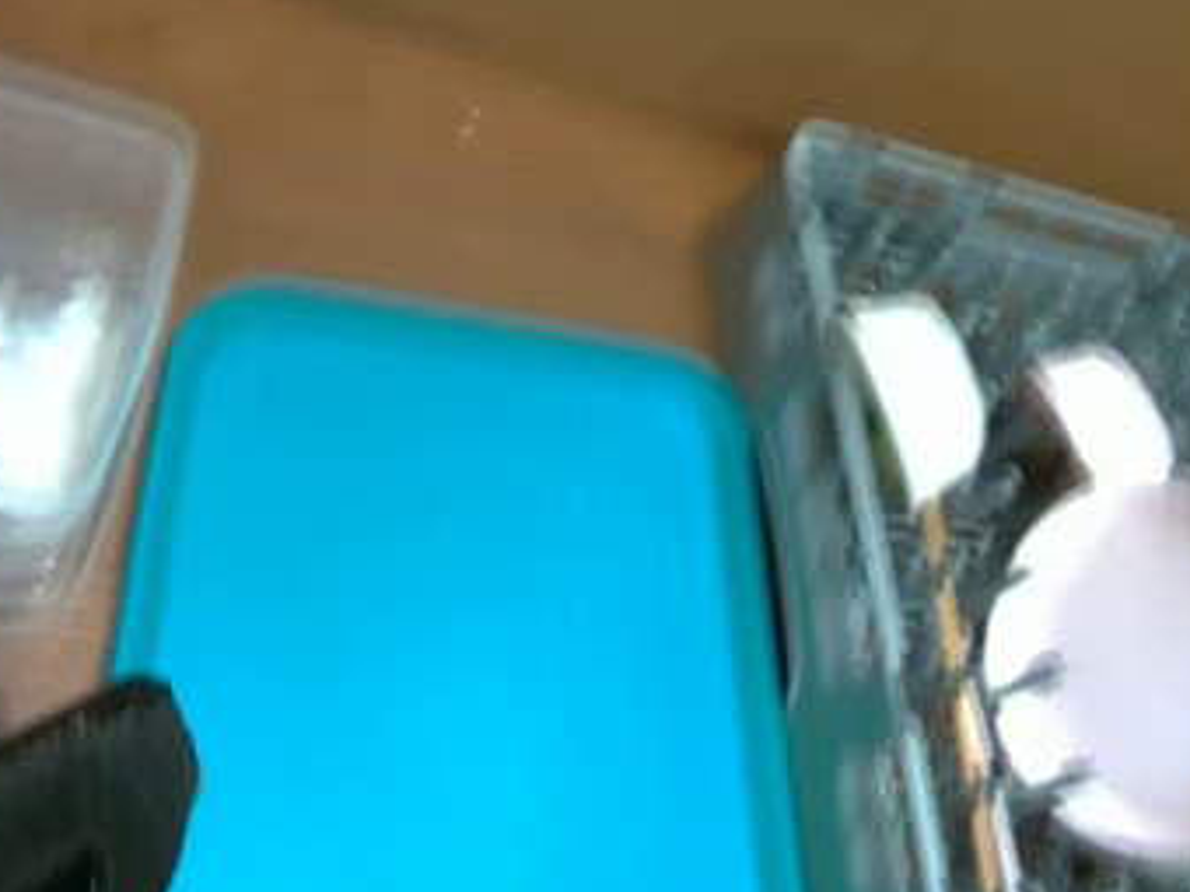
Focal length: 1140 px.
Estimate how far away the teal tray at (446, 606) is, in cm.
53.5
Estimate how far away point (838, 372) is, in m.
0.595
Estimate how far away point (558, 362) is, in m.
0.631
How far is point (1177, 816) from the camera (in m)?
0.552
